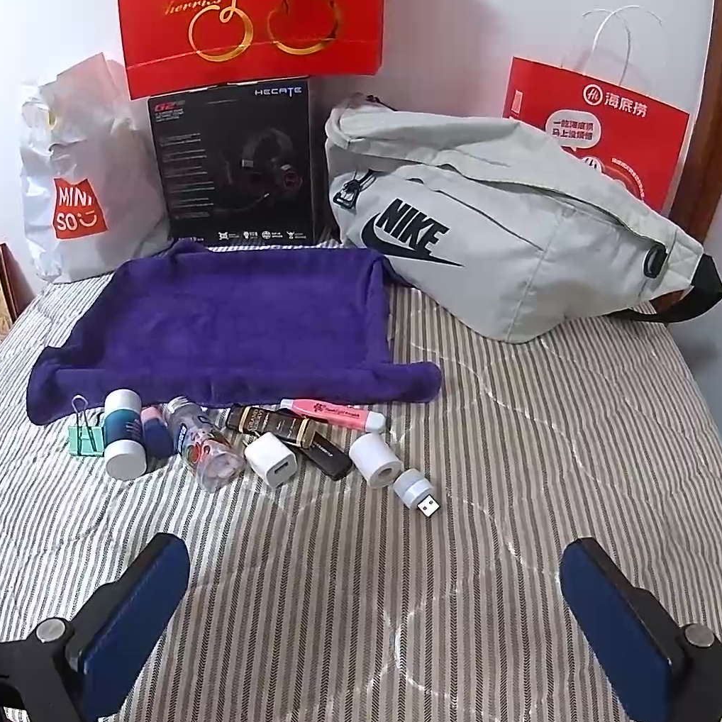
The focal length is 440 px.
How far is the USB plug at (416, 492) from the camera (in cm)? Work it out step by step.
Actual span ≈ 3.6 cm
Endpoints: (401, 474), (433, 513)
Apparent span = sqrt((433 - 401)^2 + (513 - 474)^2) = 50 px
Depth = focal length * actual span / apparent span = 440 * 3.6 / 50 = 31.7 cm
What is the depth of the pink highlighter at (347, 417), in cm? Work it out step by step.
Actual span ≈ 9.0 cm
Endpoints: (281, 404), (386, 425)
Apparent span = sqrt((386 - 281)^2 + (425 - 404)^2) = 107 px
Depth = focal length * actual span / apparent span = 440 * 9.0 / 107 = 37.0 cm
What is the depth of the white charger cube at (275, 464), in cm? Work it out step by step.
Actual span ≈ 3.9 cm
Endpoints: (252, 441), (289, 478)
Apparent span = sqrt((289 - 252)^2 + (478 - 441)^2) = 52 px
Depth = focal length * actual span / apparent span = 440 * 3.9 / 52 = 33.0 cm
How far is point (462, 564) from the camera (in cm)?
28.3
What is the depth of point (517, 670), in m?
0.234
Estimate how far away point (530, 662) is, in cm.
23.8
